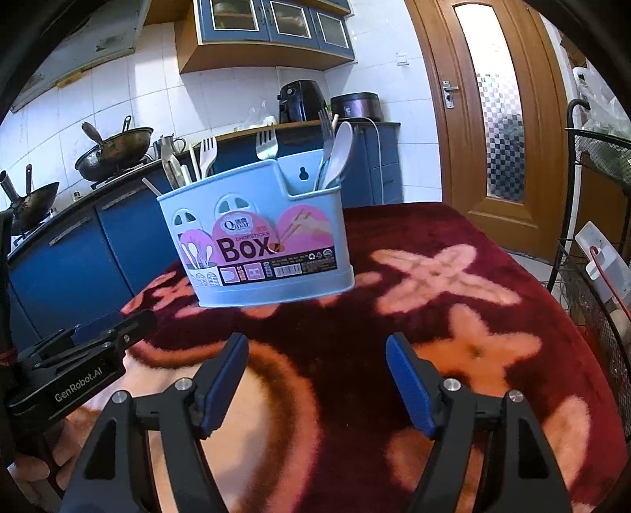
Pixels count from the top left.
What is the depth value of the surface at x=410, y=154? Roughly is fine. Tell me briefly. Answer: It's about 136 cm away.
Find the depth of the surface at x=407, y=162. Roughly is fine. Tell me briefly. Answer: The camera is 141 cm from the surface at x=407, y=162.
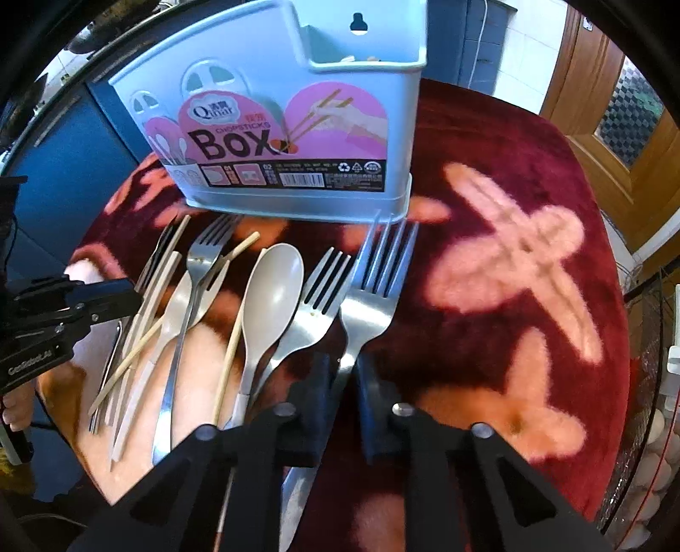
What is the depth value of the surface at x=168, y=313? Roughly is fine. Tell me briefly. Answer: It's about 13 cm away.
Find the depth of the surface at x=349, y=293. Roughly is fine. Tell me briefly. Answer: The camera is 13 cm from the surface at x=349, y=293.
